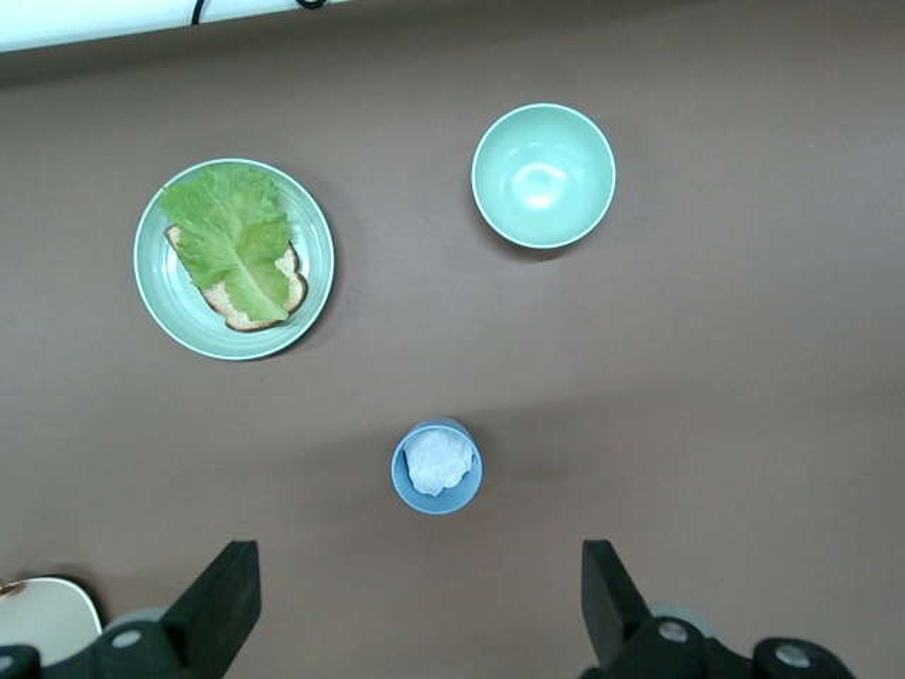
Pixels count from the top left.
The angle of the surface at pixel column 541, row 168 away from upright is 79 degrees.
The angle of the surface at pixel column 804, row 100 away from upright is 90 degrees.
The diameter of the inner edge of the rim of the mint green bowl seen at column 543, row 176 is 13 cm.
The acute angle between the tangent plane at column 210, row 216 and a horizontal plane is 9 degrees.
